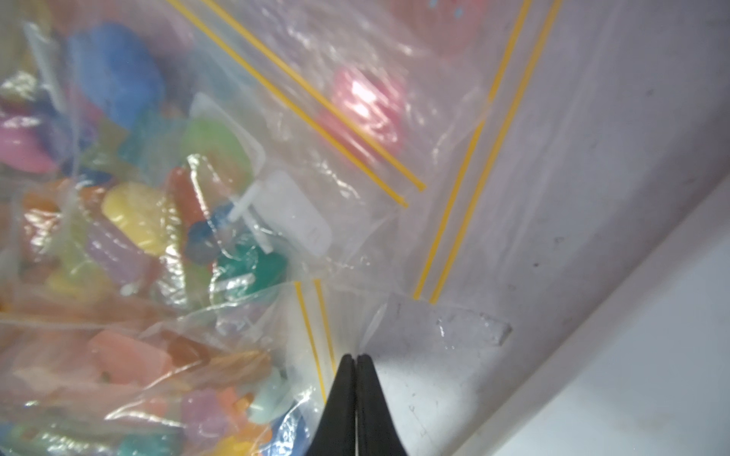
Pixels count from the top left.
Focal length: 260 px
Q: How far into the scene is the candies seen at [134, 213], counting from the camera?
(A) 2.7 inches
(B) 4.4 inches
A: A
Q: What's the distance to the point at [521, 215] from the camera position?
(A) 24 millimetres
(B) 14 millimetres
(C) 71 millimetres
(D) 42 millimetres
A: C
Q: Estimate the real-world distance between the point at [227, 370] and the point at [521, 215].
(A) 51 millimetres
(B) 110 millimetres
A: B
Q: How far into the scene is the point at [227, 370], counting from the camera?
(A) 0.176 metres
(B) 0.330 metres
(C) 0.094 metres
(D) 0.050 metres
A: C
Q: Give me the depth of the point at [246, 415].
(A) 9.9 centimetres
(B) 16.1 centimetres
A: A
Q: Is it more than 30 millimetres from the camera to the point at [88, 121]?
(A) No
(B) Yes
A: B
